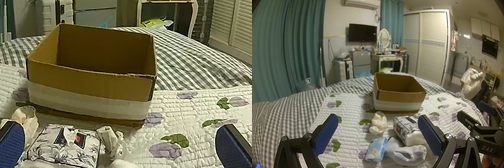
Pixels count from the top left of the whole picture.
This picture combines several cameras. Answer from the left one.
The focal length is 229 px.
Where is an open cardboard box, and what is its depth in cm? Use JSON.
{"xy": [92, 74], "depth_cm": 34.9}
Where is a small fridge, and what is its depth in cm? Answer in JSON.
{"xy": [94, 2], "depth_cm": 194.8}
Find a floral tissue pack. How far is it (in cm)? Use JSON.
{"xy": [63, 157], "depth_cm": 22.3}
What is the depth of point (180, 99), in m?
0.475
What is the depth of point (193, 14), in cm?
238.2
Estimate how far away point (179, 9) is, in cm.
260.2
